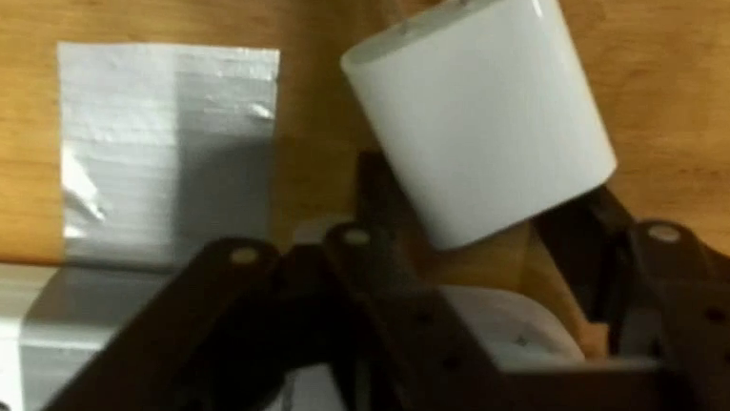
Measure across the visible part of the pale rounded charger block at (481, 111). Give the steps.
Actual span ~ 4.1 cm
Edge pixels: (386, 155), (580, 66)
Span in pixels = sqrt((580 - 386)**2 + (155 - 66)**2) = 213 px
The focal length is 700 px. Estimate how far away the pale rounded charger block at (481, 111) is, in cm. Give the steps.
Depth = focal length * actual span / span in pixels = 700 * 4.1 / 213 = 13.5 cm
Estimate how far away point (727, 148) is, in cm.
17.0
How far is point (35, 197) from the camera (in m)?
0.164
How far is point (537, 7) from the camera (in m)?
0.126
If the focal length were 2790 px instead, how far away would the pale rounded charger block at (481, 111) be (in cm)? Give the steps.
Depth = focal length * actual span / span in pixels = 2790 * 4.1 / 213 = 53.7 cm
